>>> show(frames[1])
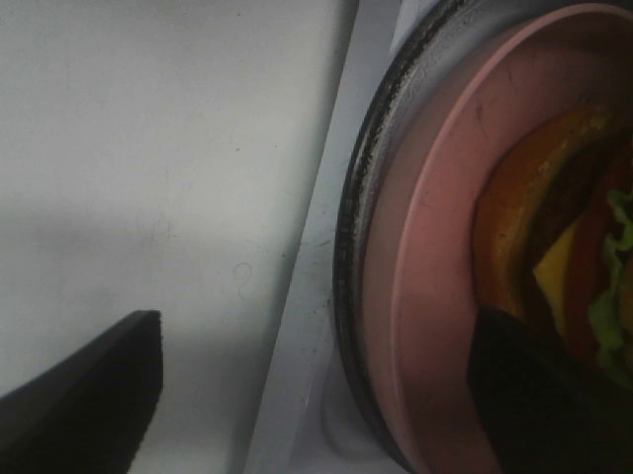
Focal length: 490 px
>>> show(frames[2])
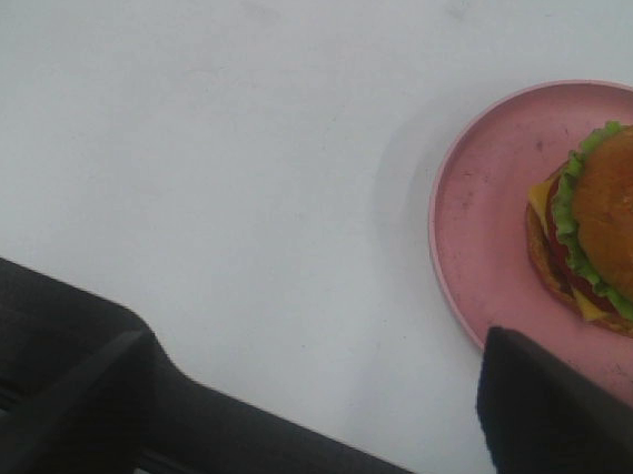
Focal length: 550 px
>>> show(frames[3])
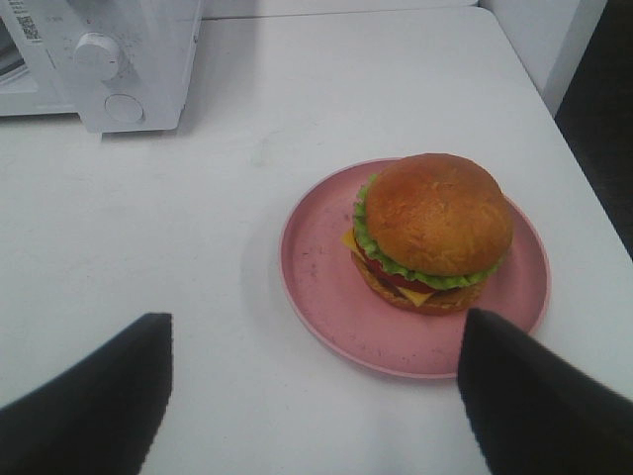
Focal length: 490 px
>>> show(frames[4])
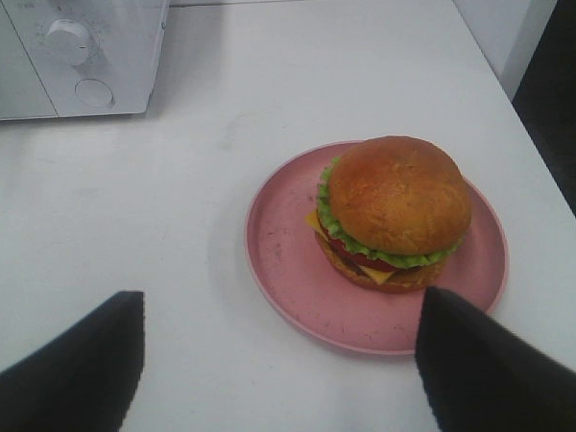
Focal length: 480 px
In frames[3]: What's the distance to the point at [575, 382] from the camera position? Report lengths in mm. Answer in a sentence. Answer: The distance from the camera to the point at [575, 382] is 85 mm.
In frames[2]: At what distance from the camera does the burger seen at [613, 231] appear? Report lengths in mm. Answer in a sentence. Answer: The range from the camera to the burger seen at [613, 231] is 273 mm.
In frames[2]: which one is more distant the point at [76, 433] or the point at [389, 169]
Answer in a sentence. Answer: Of the point at [76, 433] and the point at [389, 169], the camera is farther from the point at [389, 169].
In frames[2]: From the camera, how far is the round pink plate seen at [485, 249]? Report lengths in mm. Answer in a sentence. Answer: The camera sees the round pink plate seen at [485, 249] at a depth of 352 mm.
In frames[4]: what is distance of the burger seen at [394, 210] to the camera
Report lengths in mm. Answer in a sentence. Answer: Measured from the camera, the burger seen at [394, 210] is 326 mm away.
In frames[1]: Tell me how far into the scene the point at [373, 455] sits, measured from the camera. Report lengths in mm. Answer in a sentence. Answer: As far as I can tell, the point at [373, 455] is 205 mm from the camera.
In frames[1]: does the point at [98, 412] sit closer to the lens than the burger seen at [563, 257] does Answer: Yep
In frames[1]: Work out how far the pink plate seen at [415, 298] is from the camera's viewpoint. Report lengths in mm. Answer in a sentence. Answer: The z-distance from the camera to the pink plate seen at [415, 298] is 186 mm.
